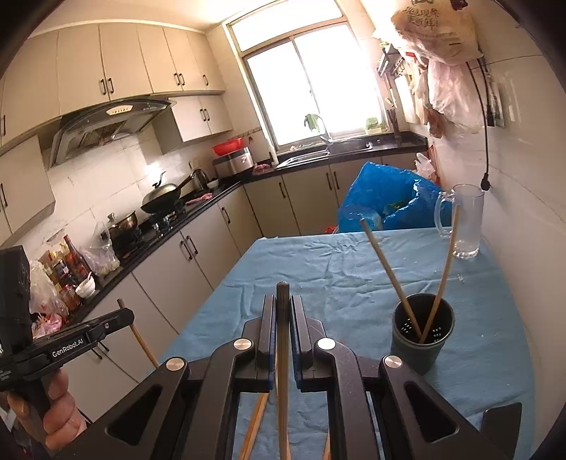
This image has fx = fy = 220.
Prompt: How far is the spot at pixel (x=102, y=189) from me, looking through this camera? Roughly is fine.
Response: About 111 centimeters

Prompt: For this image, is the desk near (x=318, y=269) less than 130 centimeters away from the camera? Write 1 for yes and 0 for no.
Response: 1

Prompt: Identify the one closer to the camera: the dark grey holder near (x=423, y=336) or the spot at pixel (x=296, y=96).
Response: The dark grey holder near (x=423, y=336)

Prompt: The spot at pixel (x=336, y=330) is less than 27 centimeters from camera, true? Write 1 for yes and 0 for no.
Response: 0

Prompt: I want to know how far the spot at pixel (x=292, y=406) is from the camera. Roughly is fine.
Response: About 25 centimeters

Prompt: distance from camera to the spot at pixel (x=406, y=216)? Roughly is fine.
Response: About 56 centimeters

